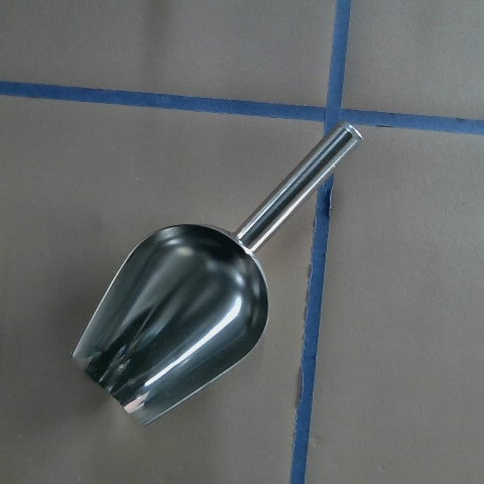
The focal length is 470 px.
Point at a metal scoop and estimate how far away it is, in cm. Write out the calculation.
Pixel: (180, 315)
Edges: (104, 387), (358, 133)
Size in pixels = √((358 - 104)² + (387 - 133)²) = 359 px
Real size ≈ 23.5 cm
Distance from the camera = focal length · real size / size in pixels = 470 · 23.5 / 359 = 30.8 cm
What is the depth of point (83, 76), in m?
0.332
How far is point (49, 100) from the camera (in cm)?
33.3
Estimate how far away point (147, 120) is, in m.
0.330
